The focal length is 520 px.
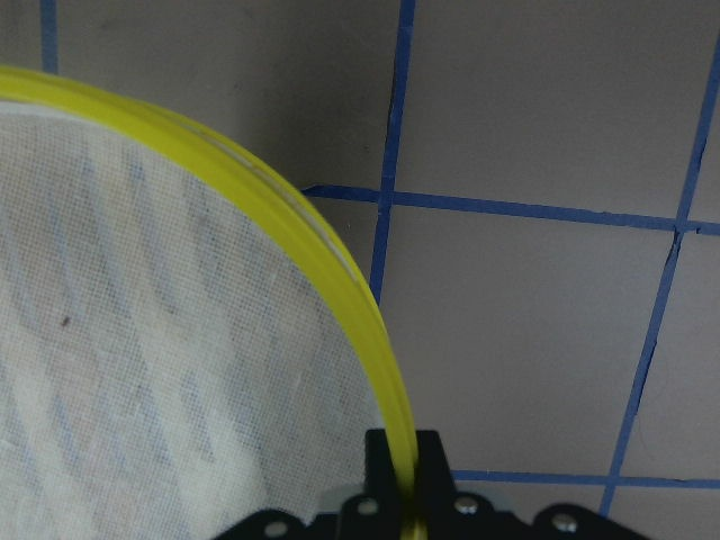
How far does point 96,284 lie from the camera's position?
0.172 metres

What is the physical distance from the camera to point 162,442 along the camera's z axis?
0.187m

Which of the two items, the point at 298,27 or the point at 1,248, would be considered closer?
the point at 1,248

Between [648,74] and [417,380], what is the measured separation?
0.961 ft

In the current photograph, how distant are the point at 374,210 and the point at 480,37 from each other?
143mm

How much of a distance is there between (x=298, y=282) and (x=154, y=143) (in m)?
0.062

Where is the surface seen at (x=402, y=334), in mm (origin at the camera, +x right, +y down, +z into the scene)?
(29, 55, 421)

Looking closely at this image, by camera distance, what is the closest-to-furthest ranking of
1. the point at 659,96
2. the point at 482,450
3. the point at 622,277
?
1. the point at 659,96
2. the point at 622,277
3. the point at 482,450

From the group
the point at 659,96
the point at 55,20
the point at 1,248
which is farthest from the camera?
the point at 659,96

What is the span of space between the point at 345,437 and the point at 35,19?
13.72 inches

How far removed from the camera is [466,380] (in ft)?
1.432

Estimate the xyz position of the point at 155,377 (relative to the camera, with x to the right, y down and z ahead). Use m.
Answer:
(-0.074, 0.039, 0.182)

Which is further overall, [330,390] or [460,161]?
[460,161]

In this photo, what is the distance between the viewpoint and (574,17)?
36.7cm

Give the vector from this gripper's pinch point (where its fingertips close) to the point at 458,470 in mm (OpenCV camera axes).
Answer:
(70, 121, 301)

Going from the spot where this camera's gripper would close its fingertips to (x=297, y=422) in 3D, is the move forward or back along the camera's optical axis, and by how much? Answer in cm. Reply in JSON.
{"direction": "forward", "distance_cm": 2.2}

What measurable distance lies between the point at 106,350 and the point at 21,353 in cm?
2.9

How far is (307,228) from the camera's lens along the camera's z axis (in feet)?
0.417

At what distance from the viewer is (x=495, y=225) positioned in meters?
0.403

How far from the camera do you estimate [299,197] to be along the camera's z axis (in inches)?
5.89

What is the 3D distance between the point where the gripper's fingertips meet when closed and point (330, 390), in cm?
3.4

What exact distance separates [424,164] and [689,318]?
0.263 metres

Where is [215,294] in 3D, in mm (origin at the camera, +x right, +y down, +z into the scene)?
(-50, 9, 173)

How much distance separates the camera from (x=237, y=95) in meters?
0.364

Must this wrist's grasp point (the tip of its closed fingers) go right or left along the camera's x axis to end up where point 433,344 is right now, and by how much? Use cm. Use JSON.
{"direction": "right", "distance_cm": 4.4}

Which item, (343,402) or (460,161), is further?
(460,161)

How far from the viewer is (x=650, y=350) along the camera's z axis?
442mm
